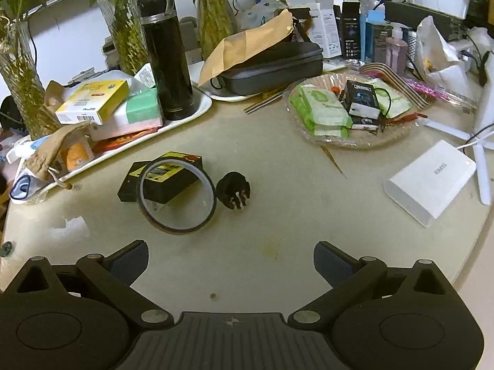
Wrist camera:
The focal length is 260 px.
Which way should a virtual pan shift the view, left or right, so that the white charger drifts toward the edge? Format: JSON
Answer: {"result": "left"}
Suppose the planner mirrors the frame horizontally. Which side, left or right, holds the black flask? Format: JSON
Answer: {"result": "right"}
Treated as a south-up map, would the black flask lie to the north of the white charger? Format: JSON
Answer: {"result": "no"}
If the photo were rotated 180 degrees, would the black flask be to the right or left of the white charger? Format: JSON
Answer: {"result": "right"}
